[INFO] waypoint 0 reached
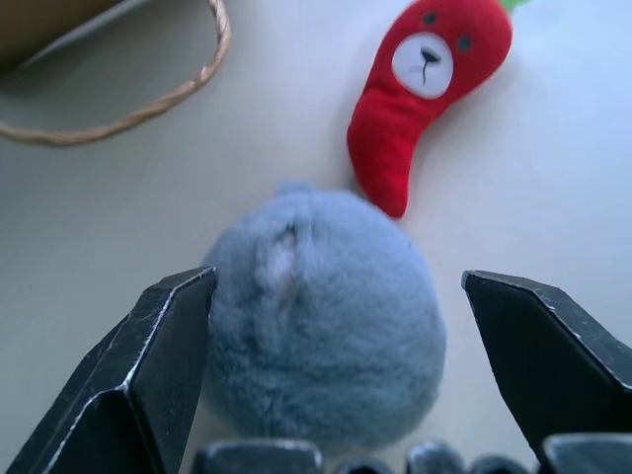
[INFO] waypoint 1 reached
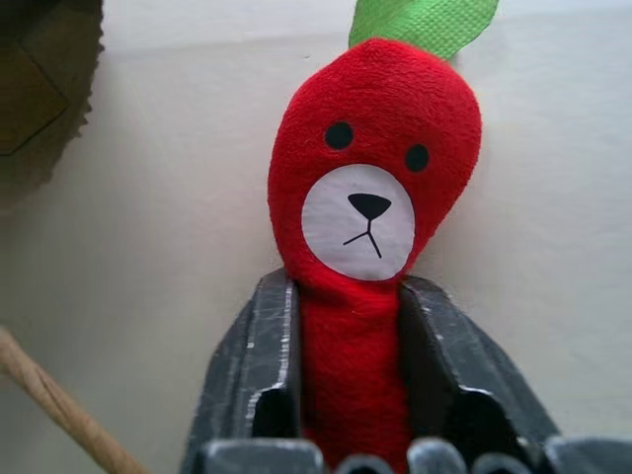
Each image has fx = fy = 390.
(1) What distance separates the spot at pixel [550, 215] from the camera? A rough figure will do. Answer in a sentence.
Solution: The spot at pixel [550, 215] lies at roughly 106 mm from the camera.
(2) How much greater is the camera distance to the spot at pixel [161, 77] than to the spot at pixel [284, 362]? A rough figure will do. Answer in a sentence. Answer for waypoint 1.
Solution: With the spot at pixel [284, 362] set to zero depth, the spot at pixel [161, 77] sits at 82 mm.
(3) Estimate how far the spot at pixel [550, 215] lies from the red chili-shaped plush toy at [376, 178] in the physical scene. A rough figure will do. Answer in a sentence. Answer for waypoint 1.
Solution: The red chili-shaped plush toy at [376, 178] and the spot at pixel [550, 215] are 56 mm apart.
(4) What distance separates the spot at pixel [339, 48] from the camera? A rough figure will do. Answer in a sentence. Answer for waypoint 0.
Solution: Looking through the camera, the spot at pixel [339, 48] is about 209 mm away.
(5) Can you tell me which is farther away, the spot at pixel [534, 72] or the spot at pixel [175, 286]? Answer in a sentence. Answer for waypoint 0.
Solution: Of the spot at pixel [534, 72] and the spot at pixel [175, 286], the camera is farther from the spot at pixel [534, 72].
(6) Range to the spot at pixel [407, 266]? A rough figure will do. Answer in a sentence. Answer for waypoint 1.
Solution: Measured from the camera, the spot at pixel [407, 266] is 88 mm away.
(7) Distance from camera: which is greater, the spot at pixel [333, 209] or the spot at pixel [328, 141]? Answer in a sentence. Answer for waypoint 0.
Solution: Between the spot at pixel [328, 141] and the spot at pixel [333, 209], the one that lies farther from the camera is the spot at pixel [328, 141].
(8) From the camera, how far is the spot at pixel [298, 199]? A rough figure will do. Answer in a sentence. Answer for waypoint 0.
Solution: Relative to the camera, the spot at pixel [298, 199] sits at a depth of 105 mm.
